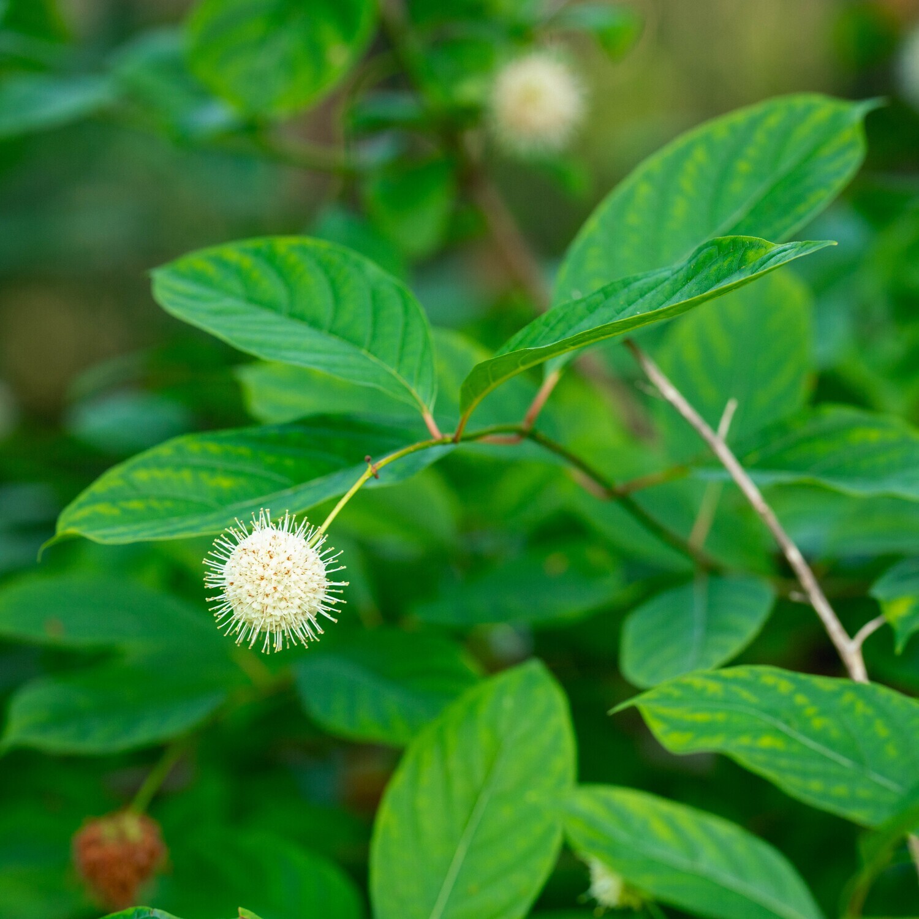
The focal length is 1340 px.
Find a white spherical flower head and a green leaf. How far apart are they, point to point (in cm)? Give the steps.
White spherical flower head: pixel (272, 582), depth ≈ 29.6 cm
Green leaf: pixel (233, 477), depth ≈ 30.0 cm
Offset in the image plane ≈ 2.5 cm
Depth offset = 30.0 - 29.6 = 0.4 cm
Total distance = √(offset in the image plane² + depth offset²) = √(2.5² + 0.4²) = 2.5 cm
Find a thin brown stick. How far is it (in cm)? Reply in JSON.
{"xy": [764, 514], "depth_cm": 31.9}
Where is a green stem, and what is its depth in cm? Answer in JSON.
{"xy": [555, 450], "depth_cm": 31.9}
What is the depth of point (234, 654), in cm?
40.5
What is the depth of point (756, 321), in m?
0.405
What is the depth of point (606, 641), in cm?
44.7
